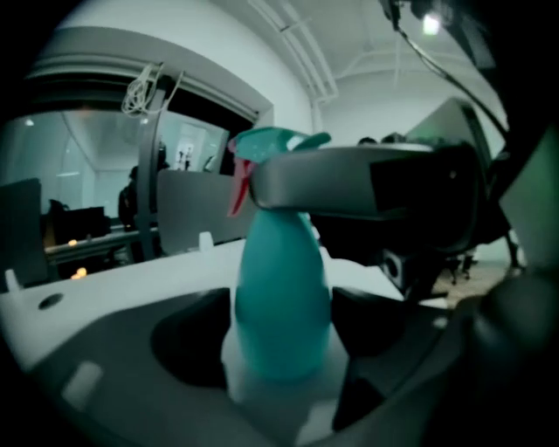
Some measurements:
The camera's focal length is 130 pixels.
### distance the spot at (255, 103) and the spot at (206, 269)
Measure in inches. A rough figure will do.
48 in.

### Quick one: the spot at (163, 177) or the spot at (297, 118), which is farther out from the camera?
The spot at (297, 118).

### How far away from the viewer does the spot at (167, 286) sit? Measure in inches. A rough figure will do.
7 in.

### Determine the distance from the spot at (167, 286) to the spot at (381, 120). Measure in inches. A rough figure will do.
108 in.

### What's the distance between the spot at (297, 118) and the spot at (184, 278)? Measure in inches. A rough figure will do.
69 in.

